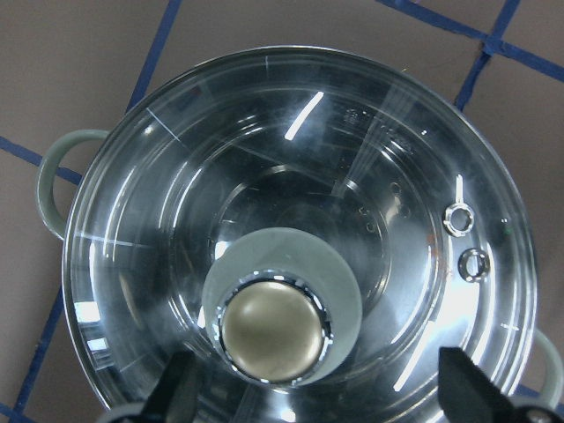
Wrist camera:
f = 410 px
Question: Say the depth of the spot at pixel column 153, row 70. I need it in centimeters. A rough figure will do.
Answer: Approximately 35 cm.

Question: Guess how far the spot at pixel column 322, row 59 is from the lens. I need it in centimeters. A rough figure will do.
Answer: 20 cm.

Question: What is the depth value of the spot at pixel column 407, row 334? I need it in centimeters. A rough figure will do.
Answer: It's roughly 28 cm from the lens.

